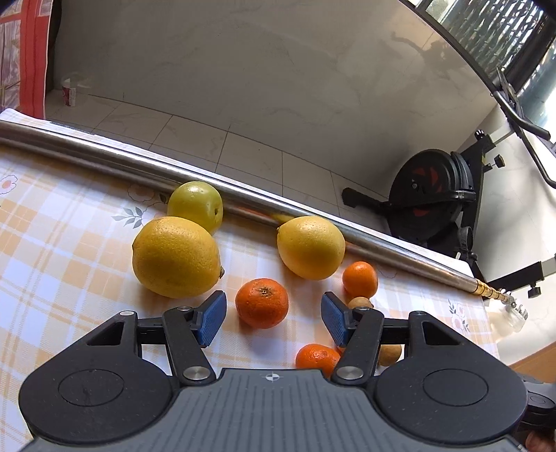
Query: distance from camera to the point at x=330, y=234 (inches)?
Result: 8.5 inches
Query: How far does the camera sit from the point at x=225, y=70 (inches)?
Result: 38.1 inches
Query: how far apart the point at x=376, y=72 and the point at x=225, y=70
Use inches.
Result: 26.7 inches
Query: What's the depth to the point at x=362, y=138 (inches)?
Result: 48.0 inches
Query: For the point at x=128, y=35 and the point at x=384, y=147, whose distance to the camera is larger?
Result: the point at x=384, y=147
